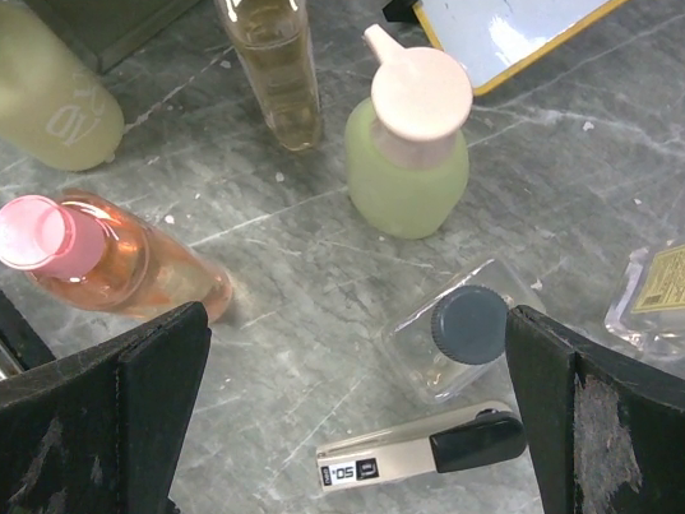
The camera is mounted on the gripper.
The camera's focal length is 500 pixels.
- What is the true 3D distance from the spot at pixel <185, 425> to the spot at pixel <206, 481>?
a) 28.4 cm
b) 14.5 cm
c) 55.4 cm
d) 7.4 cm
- a
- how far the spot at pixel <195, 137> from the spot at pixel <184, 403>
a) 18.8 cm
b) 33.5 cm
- b
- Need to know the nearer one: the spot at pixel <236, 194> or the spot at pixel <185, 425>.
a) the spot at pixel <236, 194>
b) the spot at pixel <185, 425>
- b
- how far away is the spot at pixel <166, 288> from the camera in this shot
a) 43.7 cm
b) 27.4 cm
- b
